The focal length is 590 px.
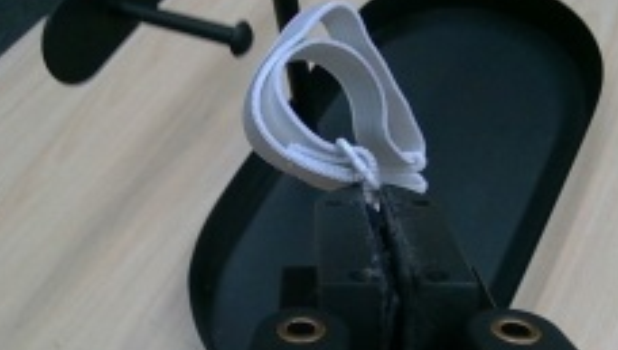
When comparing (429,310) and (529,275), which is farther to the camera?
(529,275)

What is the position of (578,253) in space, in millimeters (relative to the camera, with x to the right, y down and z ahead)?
(140, 41, 301)

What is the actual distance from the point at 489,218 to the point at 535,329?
253 millimetres

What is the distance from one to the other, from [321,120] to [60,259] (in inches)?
6.82

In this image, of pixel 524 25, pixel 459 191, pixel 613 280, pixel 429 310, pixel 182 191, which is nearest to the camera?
pixel 429 310

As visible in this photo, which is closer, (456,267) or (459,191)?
(456,267)

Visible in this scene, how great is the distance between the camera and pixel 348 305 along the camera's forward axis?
8.0 centimetres

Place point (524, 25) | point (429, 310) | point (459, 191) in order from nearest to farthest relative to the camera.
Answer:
1. point (429, 310)
2. point (459, 191)
3. point (524, 25)

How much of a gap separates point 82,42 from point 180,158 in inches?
8.57

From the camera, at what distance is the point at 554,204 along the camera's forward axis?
0.307 metres

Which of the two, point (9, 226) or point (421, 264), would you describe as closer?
point (421, 264)

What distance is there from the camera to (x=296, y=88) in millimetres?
330

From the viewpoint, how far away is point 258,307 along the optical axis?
304mm

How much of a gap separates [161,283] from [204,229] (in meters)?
0.048

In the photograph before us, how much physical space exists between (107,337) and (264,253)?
0.093m

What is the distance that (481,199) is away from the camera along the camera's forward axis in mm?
323

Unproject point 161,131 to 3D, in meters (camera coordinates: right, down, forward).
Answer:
(-0.095, -0.028, 0.382)

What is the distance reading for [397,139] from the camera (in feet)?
0.531

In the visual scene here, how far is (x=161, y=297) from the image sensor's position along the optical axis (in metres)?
0.318

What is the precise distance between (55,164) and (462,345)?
35.4 centimetres

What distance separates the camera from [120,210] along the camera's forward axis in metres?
0.353

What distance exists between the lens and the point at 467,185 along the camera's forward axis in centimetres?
32.8

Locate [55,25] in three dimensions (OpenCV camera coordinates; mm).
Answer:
(-61, -36, 144)
